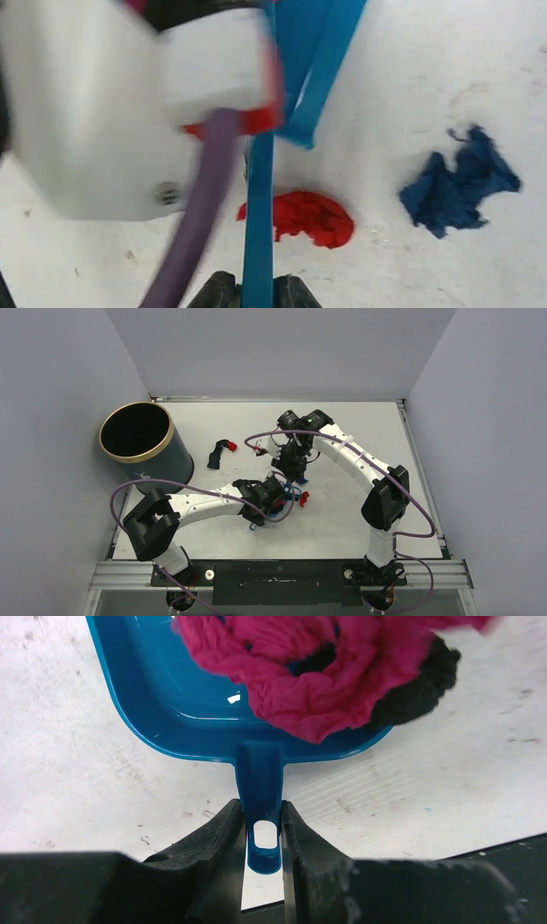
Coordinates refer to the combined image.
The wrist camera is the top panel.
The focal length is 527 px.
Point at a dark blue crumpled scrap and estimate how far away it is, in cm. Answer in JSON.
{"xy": [461, 182], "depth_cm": 27.4}
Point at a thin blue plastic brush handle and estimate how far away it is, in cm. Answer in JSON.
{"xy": [255, 233], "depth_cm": 13.8}
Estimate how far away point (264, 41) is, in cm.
9.7
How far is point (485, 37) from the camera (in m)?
0.252
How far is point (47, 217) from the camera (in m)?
0.333
